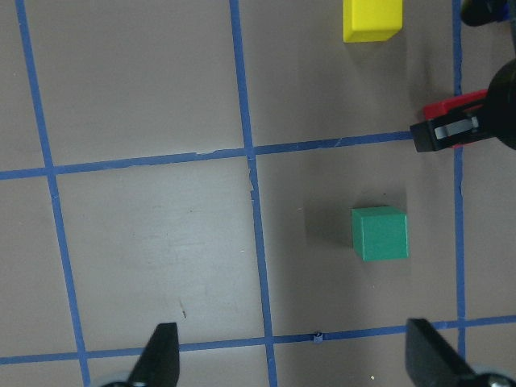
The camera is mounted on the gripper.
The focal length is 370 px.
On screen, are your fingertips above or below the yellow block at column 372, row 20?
Below

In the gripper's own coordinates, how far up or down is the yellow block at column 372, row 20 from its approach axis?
Up 0.204 m

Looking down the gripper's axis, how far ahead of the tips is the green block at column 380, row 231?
~0.240 m

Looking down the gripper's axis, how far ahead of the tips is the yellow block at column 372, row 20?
~0.232 m

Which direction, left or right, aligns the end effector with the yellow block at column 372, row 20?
Right

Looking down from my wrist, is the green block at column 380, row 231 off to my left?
Nope

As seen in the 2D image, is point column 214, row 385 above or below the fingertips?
Below

